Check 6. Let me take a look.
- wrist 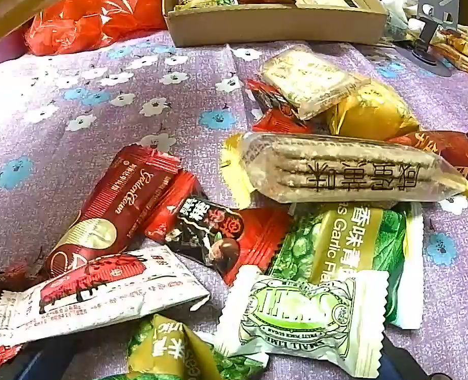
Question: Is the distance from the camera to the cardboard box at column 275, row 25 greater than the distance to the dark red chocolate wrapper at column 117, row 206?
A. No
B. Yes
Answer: B. Yes

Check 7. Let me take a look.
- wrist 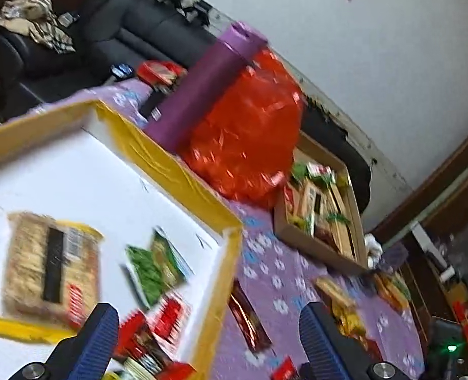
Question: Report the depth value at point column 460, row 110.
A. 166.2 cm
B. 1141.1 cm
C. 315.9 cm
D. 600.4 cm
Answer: A. 166.2 cm

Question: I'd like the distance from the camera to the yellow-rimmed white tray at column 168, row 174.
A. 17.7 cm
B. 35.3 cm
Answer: B. 35.3 cm

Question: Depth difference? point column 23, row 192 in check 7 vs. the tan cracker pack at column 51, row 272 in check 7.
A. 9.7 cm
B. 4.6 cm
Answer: B. 4.6 cm

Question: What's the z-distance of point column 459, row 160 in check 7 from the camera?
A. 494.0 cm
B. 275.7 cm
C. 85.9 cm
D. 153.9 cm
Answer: D. 153.9 cm

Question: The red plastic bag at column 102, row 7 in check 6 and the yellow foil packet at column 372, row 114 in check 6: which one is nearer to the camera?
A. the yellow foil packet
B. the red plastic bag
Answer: A. the yellow foil packet

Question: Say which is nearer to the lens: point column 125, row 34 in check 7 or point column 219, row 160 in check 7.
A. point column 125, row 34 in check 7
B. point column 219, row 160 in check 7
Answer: B. point column 219, row 160 in check 7

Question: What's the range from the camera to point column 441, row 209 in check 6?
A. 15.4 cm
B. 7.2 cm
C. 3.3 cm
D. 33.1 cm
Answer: A. 15.4 cm

